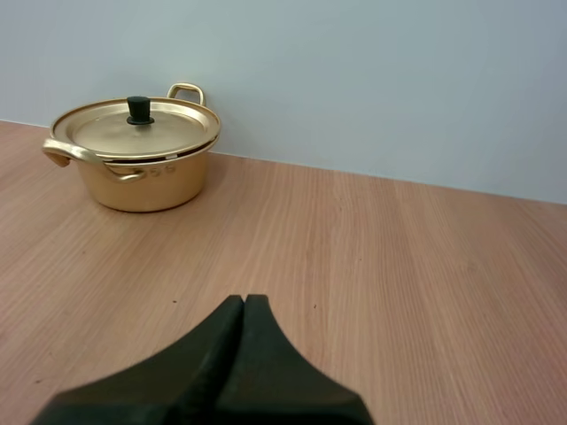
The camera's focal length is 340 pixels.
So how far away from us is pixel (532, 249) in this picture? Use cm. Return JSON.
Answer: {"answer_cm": 37.9}
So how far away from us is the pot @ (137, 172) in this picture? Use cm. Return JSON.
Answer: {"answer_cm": 31.9}
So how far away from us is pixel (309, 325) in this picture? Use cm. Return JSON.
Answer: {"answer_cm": 26.6}
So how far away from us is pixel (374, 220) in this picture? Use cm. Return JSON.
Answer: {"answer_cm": 39.3}
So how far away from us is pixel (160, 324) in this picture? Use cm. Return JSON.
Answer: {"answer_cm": 25.3}
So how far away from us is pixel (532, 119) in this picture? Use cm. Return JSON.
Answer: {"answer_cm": 41.3}
